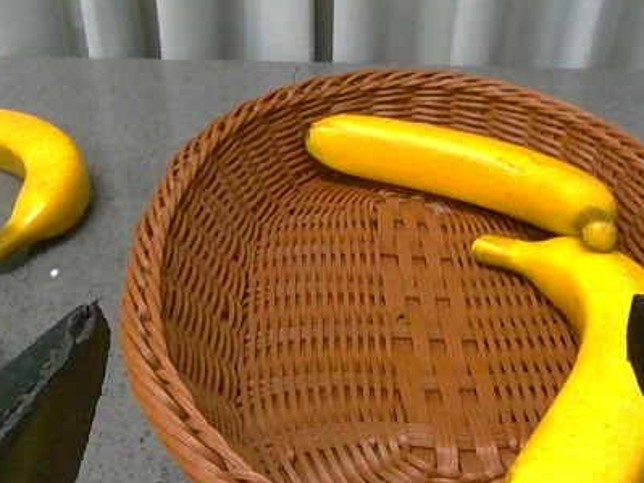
I want to know how far the long yellow banana located at (580, 478) is from the camera. I need it in centimetres.
Answer:
Its depth is about 18.9 centimeters.
In this picture, the long yellow banana located at (580, 478) is left of the gripper or right?
Answer:
From what I can see, right.
How far are the tips of the gripper jaws from the wicker basket located at (344, 380) (centimetres)?
Answer:
Approximately 18.6 centimeters.
What vertical jog, in the tool frame, puts the fingertips in line with the long yellow banana located at (580, 478) (centimetres)?
Answer:
10.4 centimeters down in the tool frame.
